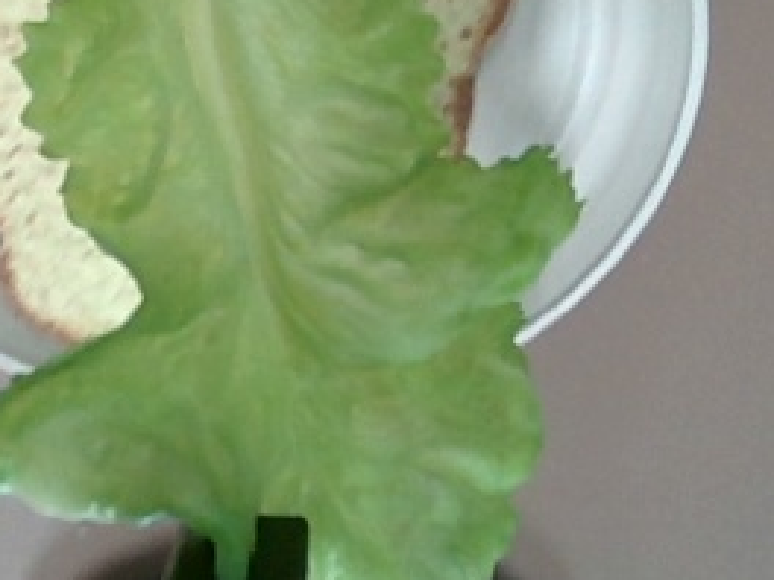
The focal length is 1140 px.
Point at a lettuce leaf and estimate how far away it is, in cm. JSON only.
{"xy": [321, 364], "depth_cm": 14.9}
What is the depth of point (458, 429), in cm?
15.2
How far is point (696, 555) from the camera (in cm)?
38.7
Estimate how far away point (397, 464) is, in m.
0.154
